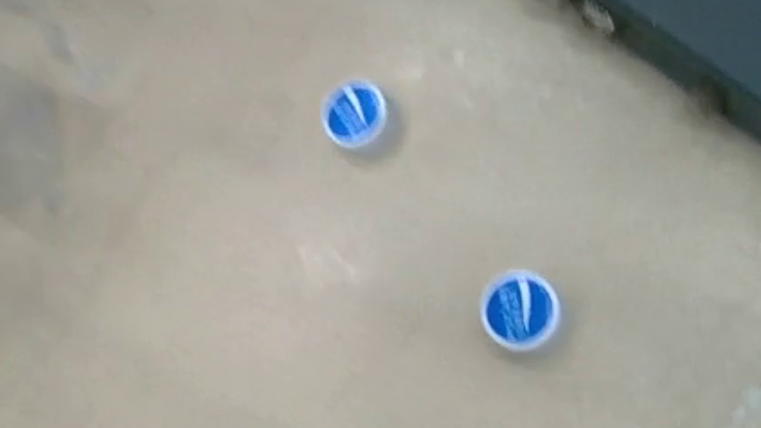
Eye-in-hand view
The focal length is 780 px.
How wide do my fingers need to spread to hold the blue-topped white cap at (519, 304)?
about 1.1 inches
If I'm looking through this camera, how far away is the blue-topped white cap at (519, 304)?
about 11.3 inches
